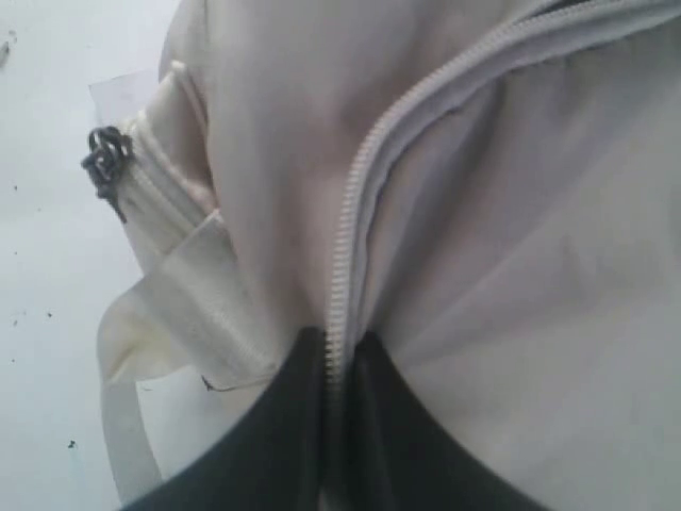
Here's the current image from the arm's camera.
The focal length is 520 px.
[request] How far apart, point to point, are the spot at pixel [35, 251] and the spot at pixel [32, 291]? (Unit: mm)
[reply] 19 mm
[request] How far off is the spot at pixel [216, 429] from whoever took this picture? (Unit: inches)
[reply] 9.6 in
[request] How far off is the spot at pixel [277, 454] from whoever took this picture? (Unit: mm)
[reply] 70 mm
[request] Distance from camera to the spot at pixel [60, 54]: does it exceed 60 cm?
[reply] Nope
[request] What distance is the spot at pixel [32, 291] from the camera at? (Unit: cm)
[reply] 25.4 cm
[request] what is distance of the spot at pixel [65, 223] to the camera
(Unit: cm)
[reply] 26.4 cm
